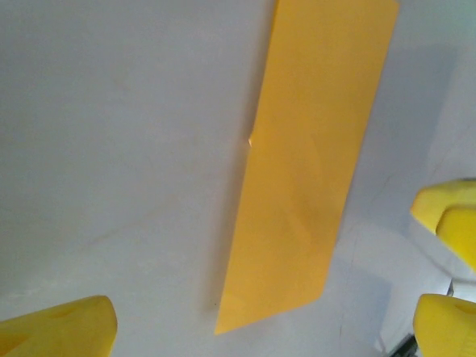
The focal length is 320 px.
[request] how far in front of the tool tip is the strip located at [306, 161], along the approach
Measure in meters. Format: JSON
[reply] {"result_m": 0.106}
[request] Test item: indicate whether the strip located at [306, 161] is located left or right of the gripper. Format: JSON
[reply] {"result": "right"}
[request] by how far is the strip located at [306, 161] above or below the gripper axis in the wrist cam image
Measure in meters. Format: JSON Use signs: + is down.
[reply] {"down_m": -0.008}
